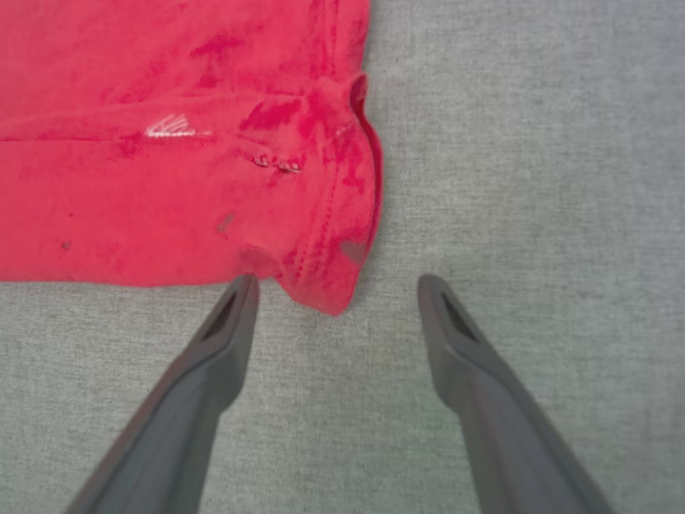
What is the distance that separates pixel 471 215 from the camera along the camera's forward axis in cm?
14.4

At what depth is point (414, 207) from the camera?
14.6 centimetres

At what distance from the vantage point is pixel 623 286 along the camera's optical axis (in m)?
0.136

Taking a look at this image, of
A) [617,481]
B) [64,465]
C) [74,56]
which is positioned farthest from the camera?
[74,56]

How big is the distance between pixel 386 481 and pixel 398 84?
5.70 inches

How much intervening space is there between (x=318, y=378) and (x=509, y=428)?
84mm

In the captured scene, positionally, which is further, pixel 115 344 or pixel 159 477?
pixel 115 344

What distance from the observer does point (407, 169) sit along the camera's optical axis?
5.85 inches

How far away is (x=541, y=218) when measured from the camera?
14.2cm

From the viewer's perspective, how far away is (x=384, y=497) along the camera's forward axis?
5.40 inches

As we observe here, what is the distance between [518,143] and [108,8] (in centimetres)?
18.7

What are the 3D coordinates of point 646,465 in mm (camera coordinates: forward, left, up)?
(129, -100, -68)

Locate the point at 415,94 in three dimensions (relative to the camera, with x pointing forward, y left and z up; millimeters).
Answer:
(153, -28, 62)

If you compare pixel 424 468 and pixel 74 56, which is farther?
pixel 74 56

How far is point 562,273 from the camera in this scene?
0.139 metres

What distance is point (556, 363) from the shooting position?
0.444 feet

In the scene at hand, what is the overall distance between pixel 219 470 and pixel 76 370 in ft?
0.226

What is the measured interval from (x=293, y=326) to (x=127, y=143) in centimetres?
9.3

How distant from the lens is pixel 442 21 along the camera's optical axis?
15.8 centimetres

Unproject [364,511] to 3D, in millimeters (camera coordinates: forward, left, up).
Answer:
(137, -8, -88)

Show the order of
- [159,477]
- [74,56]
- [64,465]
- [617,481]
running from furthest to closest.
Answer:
[74,56] → [64,465] → [617,481] → [159,477]
